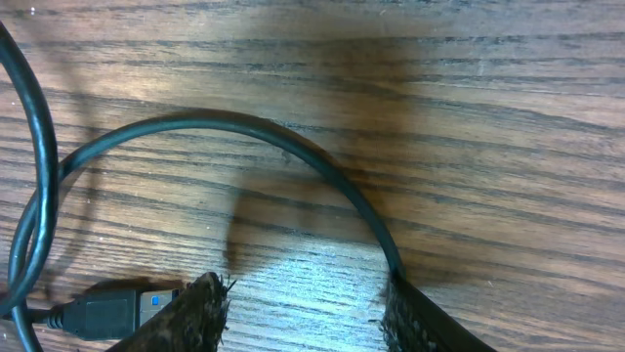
the surface at (x=126, y=256) or the surface at (x=521, y=198) nearer to camera
Closer: the surface at (x=521, y=198)
How far off is the surface at (x=37, y=258) from whoever took this picture?
Looks like 9.3 centimeters.
what depth is the surface at (x=216, y=148) at
That's 9.1 centimeters.
Depth estimate for the surface at (x=573, y=110), please.
Estimated at 7.6 centimeters.
